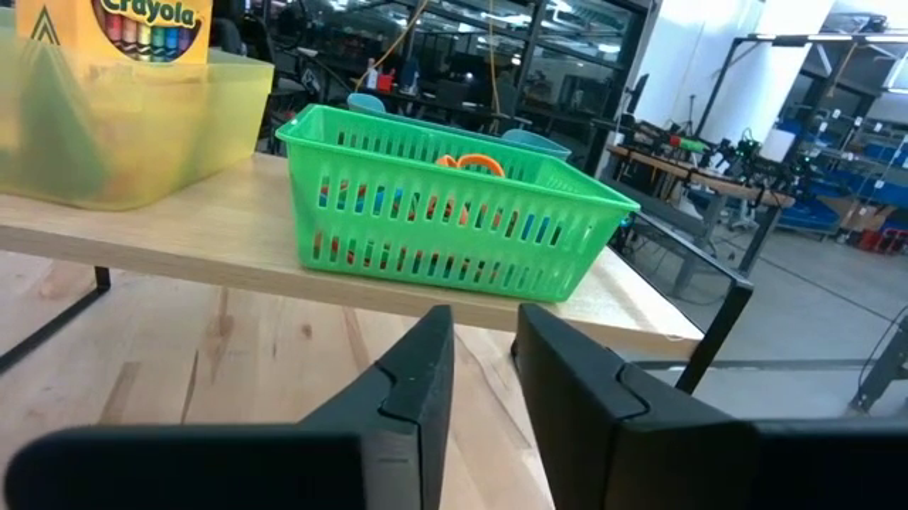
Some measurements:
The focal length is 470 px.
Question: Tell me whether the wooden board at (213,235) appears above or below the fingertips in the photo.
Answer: above

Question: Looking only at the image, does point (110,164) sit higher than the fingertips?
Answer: yes

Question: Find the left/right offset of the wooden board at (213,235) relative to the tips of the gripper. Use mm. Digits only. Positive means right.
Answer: -121

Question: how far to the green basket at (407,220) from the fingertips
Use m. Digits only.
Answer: 0.094

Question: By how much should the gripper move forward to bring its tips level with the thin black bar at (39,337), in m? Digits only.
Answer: 0.188

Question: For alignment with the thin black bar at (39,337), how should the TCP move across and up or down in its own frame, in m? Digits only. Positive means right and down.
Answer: [-0.303, 0.115]

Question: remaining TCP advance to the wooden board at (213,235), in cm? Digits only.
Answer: 10.8

